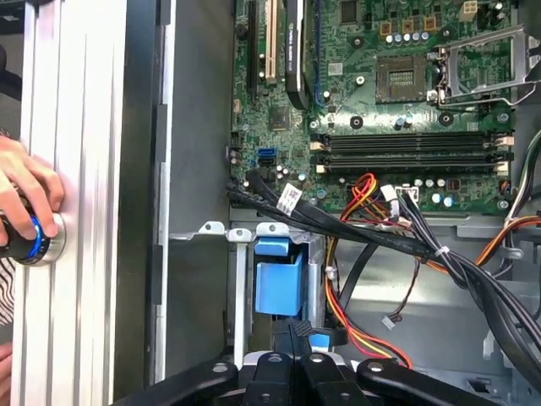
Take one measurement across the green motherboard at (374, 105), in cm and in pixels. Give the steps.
Physical size ≈ 24.1 cm
Endpoints: (233, 104), (508, 107)
Apparent size = sqrt((508 - 233)^2 + (107 - 104)^2) = 275 px
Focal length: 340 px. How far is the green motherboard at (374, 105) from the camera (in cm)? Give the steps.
Distance = focal length * physical size / apparent size = 340 * 24.1 / 275 = 29.8 cm
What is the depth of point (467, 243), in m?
0.290
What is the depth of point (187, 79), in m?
0.220
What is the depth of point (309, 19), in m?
0.262
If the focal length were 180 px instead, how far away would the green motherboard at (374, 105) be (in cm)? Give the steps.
Distance = focal length * physical size / apparent size = 180 * 24.1 / 275 = 15.8 cm
